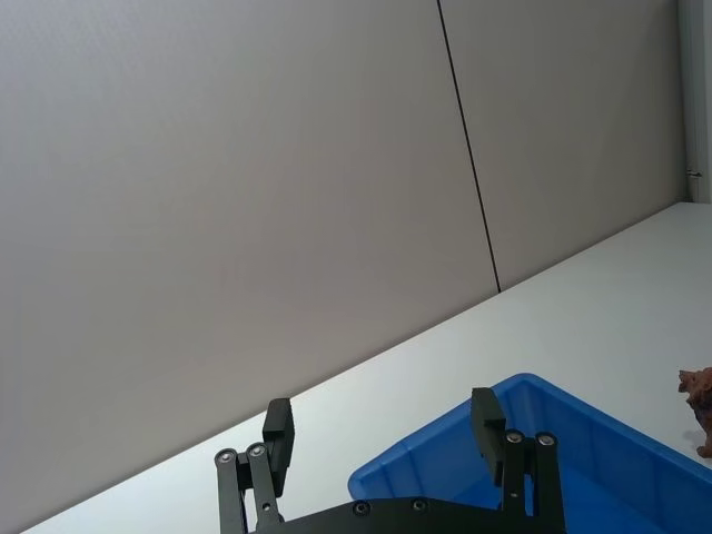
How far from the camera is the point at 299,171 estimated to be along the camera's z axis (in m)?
0.535

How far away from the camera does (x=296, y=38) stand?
512mm

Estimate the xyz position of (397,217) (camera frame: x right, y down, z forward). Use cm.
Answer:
(5.9, -7.1, 60.9)

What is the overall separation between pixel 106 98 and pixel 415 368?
46.5 centimetres

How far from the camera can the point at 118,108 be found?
453mm

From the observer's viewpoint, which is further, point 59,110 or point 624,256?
point 624,256

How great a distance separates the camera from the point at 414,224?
62.3 centimetres

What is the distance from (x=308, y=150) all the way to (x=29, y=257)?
31.8cm

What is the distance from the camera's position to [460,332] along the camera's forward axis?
61.5 cm

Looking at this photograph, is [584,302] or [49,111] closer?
[49,111]

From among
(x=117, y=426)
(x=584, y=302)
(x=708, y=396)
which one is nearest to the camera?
(x=708, y=396)

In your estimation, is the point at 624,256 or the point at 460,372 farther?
the point at 624,256

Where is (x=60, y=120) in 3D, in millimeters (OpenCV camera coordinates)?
(-296, -149, 435)

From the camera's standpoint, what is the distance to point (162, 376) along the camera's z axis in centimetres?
51.7

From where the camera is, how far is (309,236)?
1.830 feet

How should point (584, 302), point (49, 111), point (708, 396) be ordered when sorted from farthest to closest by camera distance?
point (584, 302), point (49, 111), point (708, 396)

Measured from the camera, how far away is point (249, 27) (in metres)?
0.489

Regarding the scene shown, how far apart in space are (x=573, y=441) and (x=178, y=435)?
448mm

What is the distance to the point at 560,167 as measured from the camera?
2.339 ft

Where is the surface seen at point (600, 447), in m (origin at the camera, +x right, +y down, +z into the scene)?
(0.184, 0.134, 0.325)

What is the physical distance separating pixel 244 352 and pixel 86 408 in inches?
7.20

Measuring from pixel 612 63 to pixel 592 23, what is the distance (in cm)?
7.6

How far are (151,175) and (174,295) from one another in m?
0.135
